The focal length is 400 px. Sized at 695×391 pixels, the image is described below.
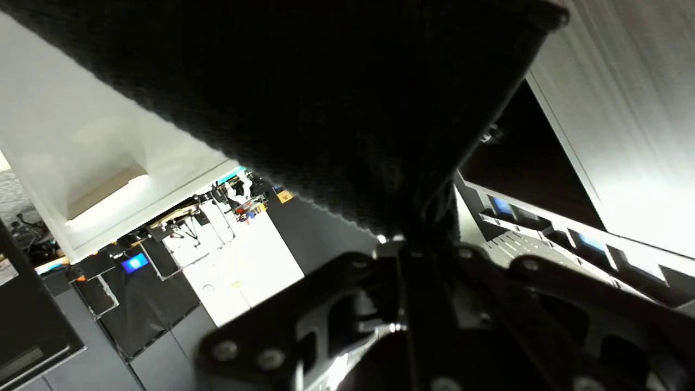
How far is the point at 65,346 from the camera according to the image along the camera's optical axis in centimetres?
135.4

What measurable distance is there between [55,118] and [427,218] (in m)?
1.740

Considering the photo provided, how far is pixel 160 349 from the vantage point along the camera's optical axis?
4.875m

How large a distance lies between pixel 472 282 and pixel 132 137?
1.719m

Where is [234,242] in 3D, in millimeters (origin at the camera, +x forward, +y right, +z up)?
(5437, -1548, -637)

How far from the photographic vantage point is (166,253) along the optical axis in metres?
5.257

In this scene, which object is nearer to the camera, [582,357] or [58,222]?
[582,357]

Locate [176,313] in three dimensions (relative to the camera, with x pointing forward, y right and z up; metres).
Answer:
(5.139, -2.211, -1.514)

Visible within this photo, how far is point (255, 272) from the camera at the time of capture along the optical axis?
5493 mm

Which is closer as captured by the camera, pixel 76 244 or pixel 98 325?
pixel 76 244

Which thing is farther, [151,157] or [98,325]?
[98,325]

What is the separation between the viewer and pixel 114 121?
1.534m

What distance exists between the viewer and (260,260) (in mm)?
5502

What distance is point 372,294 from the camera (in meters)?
0.119

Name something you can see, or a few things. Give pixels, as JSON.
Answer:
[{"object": "cloth", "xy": [326, 108]}]

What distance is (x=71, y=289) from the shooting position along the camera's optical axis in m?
4.501

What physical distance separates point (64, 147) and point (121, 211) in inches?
12.06

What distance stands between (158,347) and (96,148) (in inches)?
163.20
